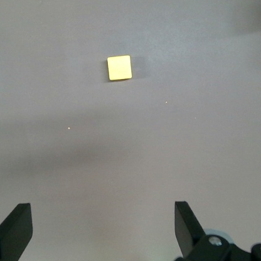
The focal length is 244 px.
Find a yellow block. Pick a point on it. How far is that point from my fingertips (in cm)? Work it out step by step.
Where the fingertips would meet: pixel (103, 206), depth ≈ 16.4 cm
Yellow block: pixel (119, 67), depth ≈ 53.6 cm
Ahead = object depth − fingertip depth = 53.6 − 16.4 = 37.2 cm
Right of the fingertips ≈ 1.1 cm
Down from the fingertips ≈ -17.2 cm
Distance = √(ahead² + right² + down²) = √(37.2² + 1.1² + (-17.2)²) = 41.0 cm
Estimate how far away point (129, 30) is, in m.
0.566
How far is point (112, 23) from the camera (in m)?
0.563
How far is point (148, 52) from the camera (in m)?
0.574
